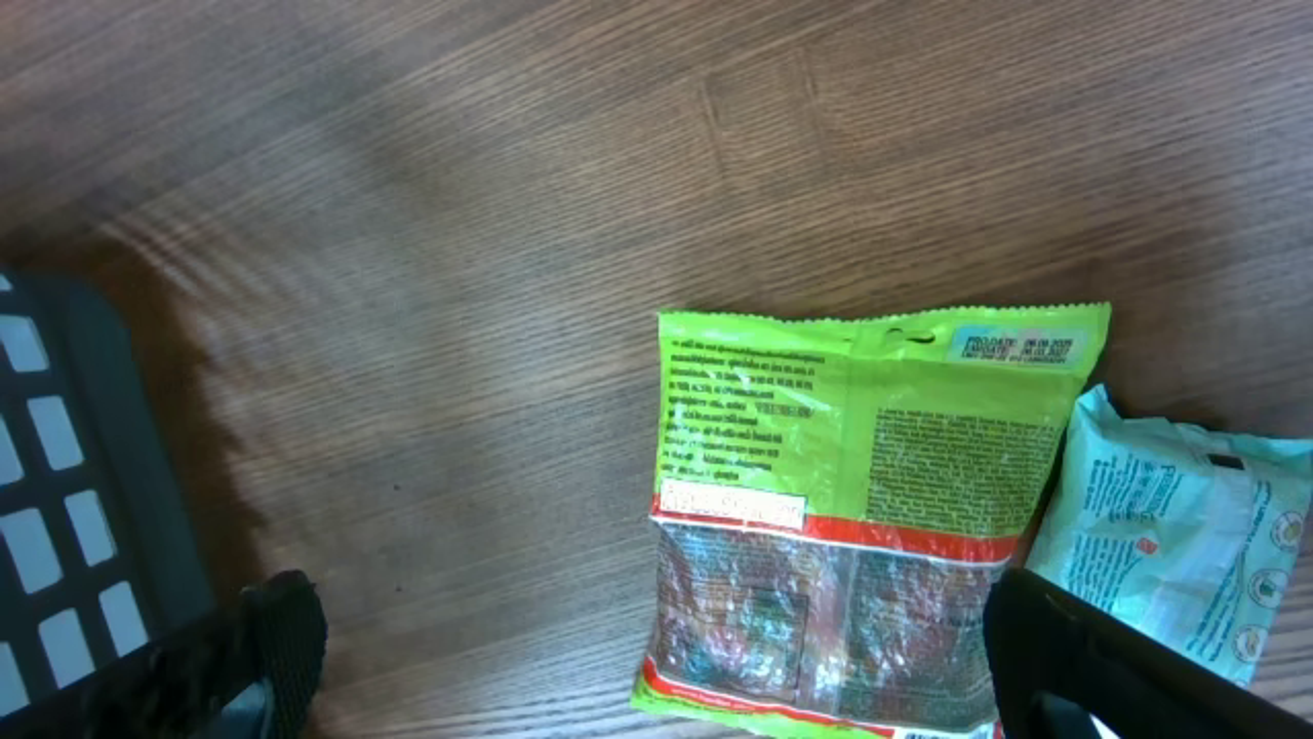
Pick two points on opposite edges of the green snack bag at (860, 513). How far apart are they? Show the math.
Actual span ≈ 12.2 cm
Opposite edges: (656, 498), (1024, 526)
Span in the image = √((1024 − 656)² + (526 − 498)²) = 369 px
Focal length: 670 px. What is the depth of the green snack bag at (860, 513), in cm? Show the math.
Depth = focal length × actual span / span in the image = 670 × 12.2 / 369 = 22.2 cm
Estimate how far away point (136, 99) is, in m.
0.272
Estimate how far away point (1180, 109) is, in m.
0.221
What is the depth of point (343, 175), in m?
0.264
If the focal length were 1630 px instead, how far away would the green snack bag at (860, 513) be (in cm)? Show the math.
Depth = focal length × actual span / span in the image = 1630 × 12.2 / 369 = 53.9 cm
